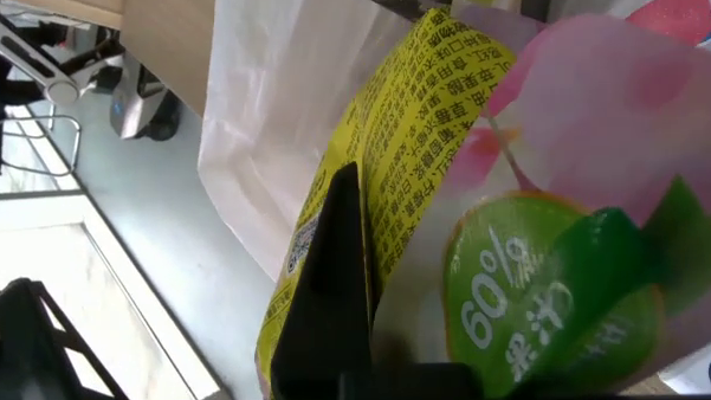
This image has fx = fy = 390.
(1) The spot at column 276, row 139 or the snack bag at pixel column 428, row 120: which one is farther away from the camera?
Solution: I'd go with the spot at column 276, row 139.
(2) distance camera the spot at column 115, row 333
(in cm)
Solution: Its depth is about 186.0 cm.
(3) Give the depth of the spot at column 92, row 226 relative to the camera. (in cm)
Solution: Looks like 217.9 cm.
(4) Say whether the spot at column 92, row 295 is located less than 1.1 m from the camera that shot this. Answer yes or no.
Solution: No.
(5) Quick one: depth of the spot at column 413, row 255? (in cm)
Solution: I'd estimate 8.3 cm.
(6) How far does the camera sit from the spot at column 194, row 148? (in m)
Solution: It's about 1.635 m away.
